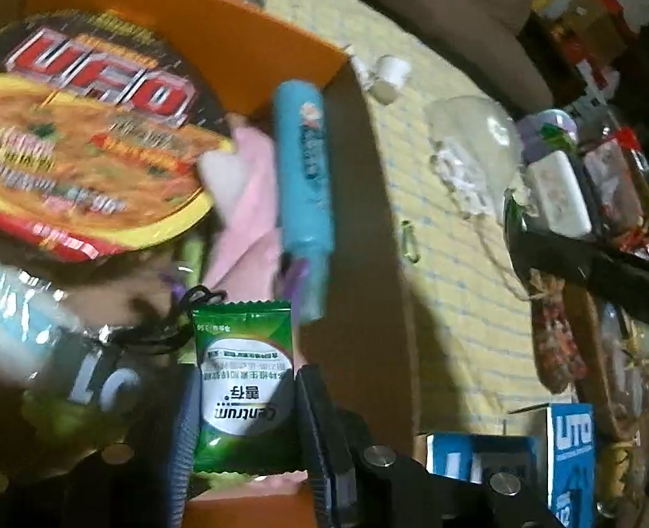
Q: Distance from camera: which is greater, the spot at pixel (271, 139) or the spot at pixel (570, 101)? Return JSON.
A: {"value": "spot at pixel (570, 101)"}
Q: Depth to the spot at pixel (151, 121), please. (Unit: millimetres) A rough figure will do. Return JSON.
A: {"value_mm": 201}
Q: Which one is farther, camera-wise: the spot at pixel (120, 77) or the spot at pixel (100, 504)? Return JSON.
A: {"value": "spot at pixel (120, 77)"}
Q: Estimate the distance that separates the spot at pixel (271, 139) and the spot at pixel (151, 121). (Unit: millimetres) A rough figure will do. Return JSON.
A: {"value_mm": 92}
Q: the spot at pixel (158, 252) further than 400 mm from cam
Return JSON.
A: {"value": false}
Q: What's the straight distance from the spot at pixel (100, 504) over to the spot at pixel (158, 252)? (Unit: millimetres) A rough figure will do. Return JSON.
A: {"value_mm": 188}
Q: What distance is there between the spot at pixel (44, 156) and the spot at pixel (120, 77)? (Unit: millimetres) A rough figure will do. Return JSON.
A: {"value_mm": 73}
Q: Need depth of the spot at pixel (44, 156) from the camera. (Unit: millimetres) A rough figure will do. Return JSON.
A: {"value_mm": 153}
